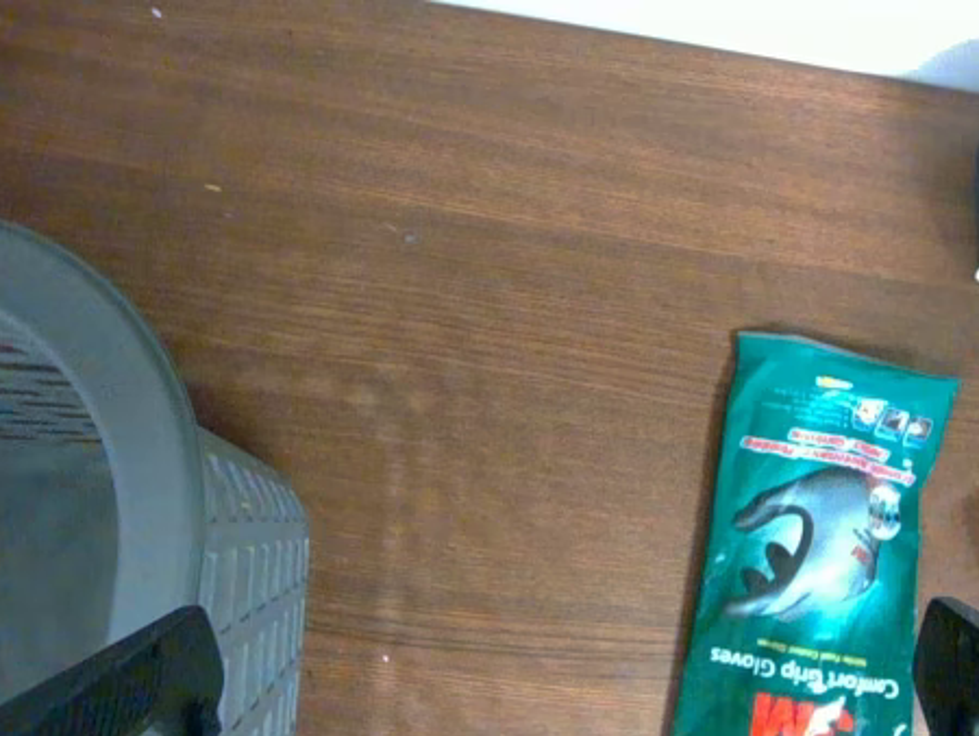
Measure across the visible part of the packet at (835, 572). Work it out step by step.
True span ≈ 12.6 cm
Endpoints: (704, 556), (914, 583)
Span in pixels = sqrt((914 - 704)^2 + (583 - 556)^2) = 212 px
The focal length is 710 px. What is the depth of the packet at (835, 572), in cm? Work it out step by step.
Distance from the camera = focal length * true span / span in pixels = 710 * 12.6 / 212 = 42.2 cm
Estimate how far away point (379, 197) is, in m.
0.457
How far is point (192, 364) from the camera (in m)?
0.430
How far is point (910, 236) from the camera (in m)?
0.483
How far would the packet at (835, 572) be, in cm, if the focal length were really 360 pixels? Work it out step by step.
Distance from the camera = focal length * true span / span in pixels = 360 * 12.6 / 212 = 21.4 cm
